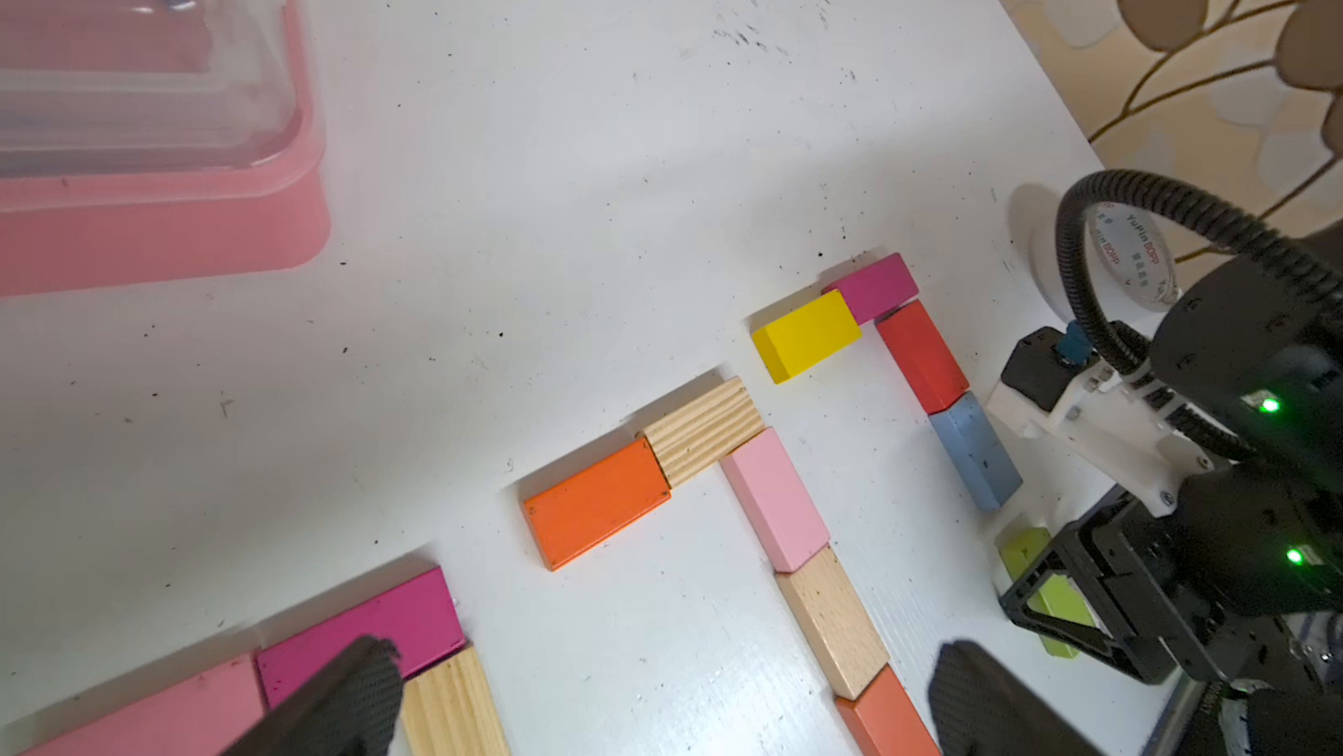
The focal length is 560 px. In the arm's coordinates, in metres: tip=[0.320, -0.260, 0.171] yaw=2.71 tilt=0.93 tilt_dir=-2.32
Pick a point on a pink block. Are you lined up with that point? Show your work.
Pink block: pixel (763, 475)
Going straight down, the gripper lands at: (526, 630)
Offset right in the picture ≈ 0.104 m
Offset up in the picture ≈ 0.062 m
Picture right, in the arm's axes = (cos(yaw), sin(yaw)) = (cos(2.71), sin(2.71)) = (-0.908, 0.418)
Picture up, in the arm's axes = (-sin(yaw), cos(yaw)) = (-0.418, -0.908)
Move = offset right · picture right + offset up · picture up = 0.104 · (-0.908, 0.418) + 0.062 · (-0.418, -0.908) = (-0.120, -0.013) m
Target = tip + move = (0.320, -0.260) + (-0.120, -0.013) = (0.200, -0.273) m
Distance to move = √((-0.120)² + (-0.013)²) = 0.121 m
Lined up (within 0.02 m)? 0.121 ≥ 0.02, so no
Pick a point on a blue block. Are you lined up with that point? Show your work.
Blue block: pixel (962, 427)
Going straight down, the gripper lands at: (526, 630)
Offset right in the picture ≈ 0.244 m
Offset up in the picture ≈ 0.099 m
Picture right, in the arm's axes = (cos(yaw), sin(yaw)) = (cos(2.71), sin(2.71)) = (-0.908, 0.418)
Picture up, in the arm's axes = (-sin(yaw), cos(yaw)) = (-0.418, -0.908)
Move = offset right · picture right + offset up · picture up = 0.244 · (-0.908, 0.418) + 0.099 · (-0.418, -0.908) = (-0.263, 0.012) m
Target = tip + move = (0.320, -0.260) + (-0.263, 0.012) = (0.057, -0.248) m
Distance to move = √((-0.263)² + 0.012²) = 0.263 m
Lined up (within 0.02 m)? 0.263 ≥ 0.02, so no
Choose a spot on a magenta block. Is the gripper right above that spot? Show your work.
Magenta block: pixel (879, 285)
Going straight down, the gripper lands at: (526, 630)
Offset right in the picture ≈ 0.191 m
Offset up in the picture ≈ 0.176 m
Picture right, in the arm's axes = (cos(yaw), sin(yaw)) = (cos(2.71), sin(2.71)) = (-0.908, 0.418)
Picture up, in the arm's axes = (-sin(yaw), cos(yaw)) = (-0.418, -0.908)
Move = offset right · picture right + offset up · picture up = 0.191 · (-0.908, 0.418) + 0.176 · (-0.418, -0.908) = (-0.247, -0.080) m
Target = tip + move = (0.320, -0.260) + (-0.247, -0.080) = (0.073, -0.340) m
Distance to move = √((-0.247)² + (-0.080)²) = 0.260 m
Lined up (within 0.02 m)? 0.260 ≥ 0.02, so no
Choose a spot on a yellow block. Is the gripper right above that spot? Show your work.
Yellow block: pixel (813, 330)
Going straight down, the gripper lands at: (526, 630)
Offset right in the picture ≈ 0.140 m
Offset up in the picture ≈ 0.139 m
Picture right, in the arm's axes = (cos(yaw), sin(yaw)) = (cos(2.71), sin(2.71)) = (-0.908, 0.418)
Picture up, in the arm's axes = (-sin(yaw), cos(yaw)) = (-0.418, -0.908)
Move = offset right · picture right + offset up · picture up = 0.140 · (-0.908, 0.418) + 0.139 · (-0.418, -0.908) = (-0.185, -0.068) m
Target = tip + move = (0.320, -0.260) + (-0.185, -0.068) = (0.135, -0.328) m
Distance to move = √((-0.185)² + (-0.068)²) = 0.197 m
Lined up (within 0.02 m)? 0.197 ≥ 0.02, so no
